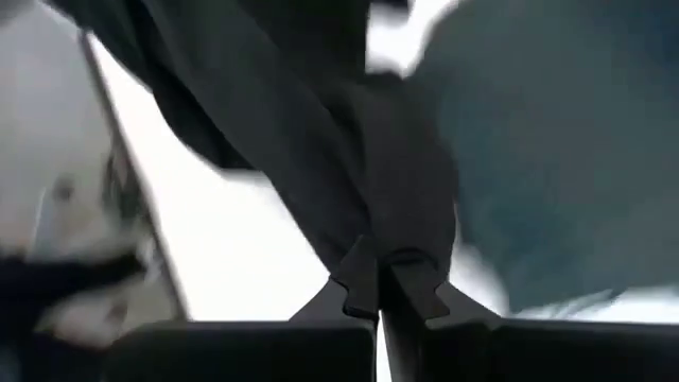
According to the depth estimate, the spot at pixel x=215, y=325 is 3.5 cm from the camera.
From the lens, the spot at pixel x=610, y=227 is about 28.3 cm away.
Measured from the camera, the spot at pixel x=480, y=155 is 31.2 cm away.
